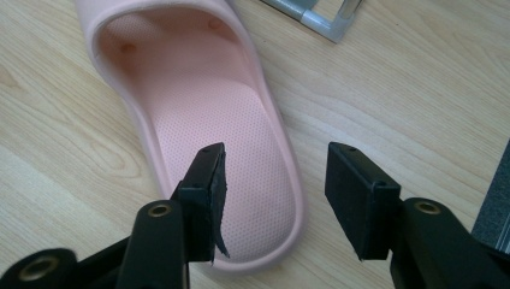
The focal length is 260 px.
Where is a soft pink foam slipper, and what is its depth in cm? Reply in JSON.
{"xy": [172, 53], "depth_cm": 18.7}
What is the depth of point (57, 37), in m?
0.207
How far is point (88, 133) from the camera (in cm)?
19.0
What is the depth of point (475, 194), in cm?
18.9
